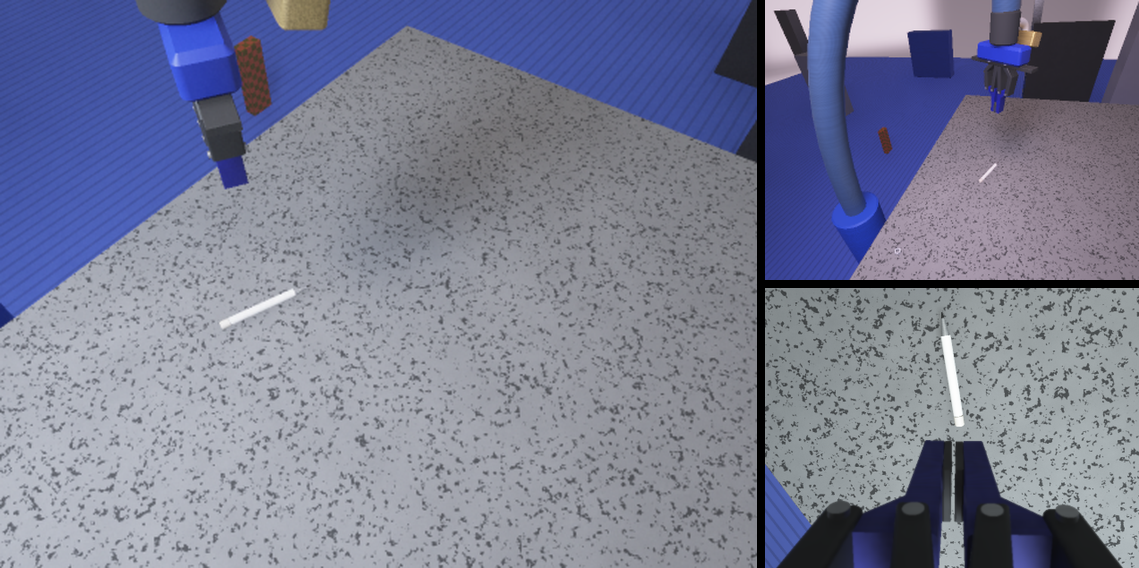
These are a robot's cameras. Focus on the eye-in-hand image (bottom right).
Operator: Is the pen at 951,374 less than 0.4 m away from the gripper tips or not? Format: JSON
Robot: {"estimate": true}
